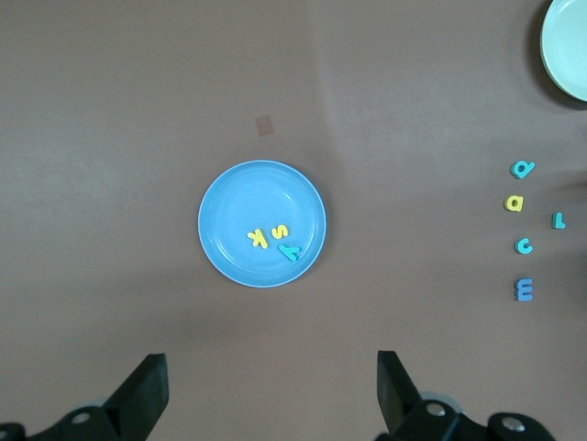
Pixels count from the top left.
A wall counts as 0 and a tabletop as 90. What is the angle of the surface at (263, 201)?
roughly 89°
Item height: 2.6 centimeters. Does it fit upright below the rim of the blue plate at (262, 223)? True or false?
false
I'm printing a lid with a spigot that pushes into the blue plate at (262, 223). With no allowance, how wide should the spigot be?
roughly 18.6 centimeters
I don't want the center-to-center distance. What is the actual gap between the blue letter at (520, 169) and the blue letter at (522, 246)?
roughly 9.5 centimeters
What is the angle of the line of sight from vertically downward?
roughly 5°
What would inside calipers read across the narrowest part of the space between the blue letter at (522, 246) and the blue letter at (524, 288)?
roughly 4.0 centimeters
